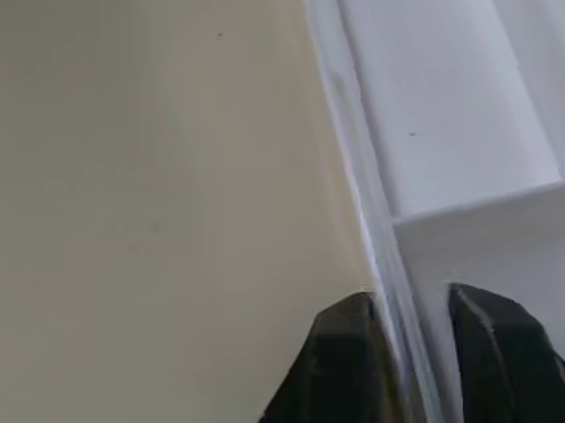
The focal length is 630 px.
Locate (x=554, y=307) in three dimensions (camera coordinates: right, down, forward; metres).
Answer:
(0.044, 0.015, 0.096)

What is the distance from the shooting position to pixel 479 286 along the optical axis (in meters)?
0.098

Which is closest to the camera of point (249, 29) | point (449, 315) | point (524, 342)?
point (524, 342)

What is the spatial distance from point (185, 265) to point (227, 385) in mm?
22

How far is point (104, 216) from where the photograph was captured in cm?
11.3

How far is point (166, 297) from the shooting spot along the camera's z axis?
0.105 meters

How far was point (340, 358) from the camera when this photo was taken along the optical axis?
0.074m

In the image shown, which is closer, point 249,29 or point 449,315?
point 449,315

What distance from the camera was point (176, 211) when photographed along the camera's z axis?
4.38 inches

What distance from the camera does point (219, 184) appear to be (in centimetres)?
11.2

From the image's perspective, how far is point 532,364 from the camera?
0.224ft

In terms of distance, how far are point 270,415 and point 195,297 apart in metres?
0.038

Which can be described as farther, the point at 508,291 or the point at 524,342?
the point at 508,291

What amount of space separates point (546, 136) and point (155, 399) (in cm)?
8.0

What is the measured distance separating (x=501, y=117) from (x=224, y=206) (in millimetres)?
52

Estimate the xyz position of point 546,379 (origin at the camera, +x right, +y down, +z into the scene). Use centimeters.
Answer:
(3.0, 1.9, 6.7)

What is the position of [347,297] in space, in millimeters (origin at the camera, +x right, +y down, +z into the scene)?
(10, 13, 93)

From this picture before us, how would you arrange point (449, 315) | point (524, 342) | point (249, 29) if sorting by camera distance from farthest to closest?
point (249, 29) → point (449, 315) → point (524, 342)

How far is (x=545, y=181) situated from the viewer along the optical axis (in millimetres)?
105

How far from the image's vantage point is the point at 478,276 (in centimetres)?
9.9

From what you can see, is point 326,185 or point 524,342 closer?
point 524,342
